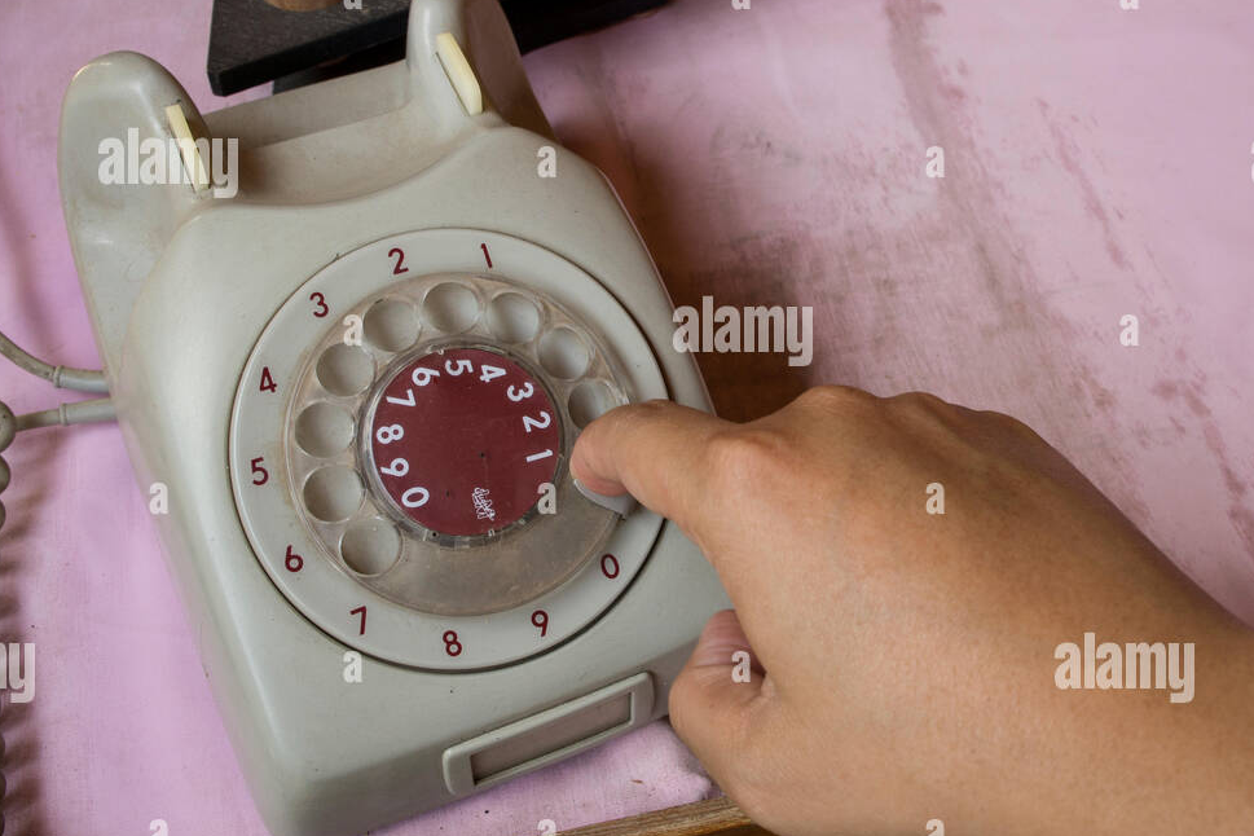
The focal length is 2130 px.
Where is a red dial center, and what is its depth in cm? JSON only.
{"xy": [463, 441], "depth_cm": 50.4}
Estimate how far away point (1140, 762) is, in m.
0.43
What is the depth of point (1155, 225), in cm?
64.1
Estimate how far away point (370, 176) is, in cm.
54.0
